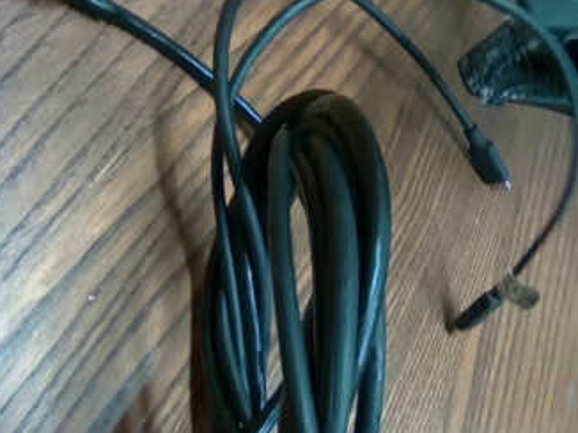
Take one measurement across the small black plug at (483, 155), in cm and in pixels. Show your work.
True span ≈ 3.2 cm
Edge pixels: (468, 130), (500, 184)
Span in the image = √((500 − 468)² + (184 − 130)²) = 63 px
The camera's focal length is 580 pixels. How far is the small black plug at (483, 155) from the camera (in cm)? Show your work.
Distance from the camera = focal length × true span ÷ span in the image = 580 × 3.2 ÷ 63 = 29.5 cm
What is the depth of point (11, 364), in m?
0.137
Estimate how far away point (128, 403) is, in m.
0.155
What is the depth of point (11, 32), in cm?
14.8
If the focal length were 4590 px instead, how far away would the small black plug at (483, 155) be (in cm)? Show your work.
Distance from the camera = focal length × true span ÷ span in the image = 4590 × 3.2 ÷ 63 = 233.1 cm
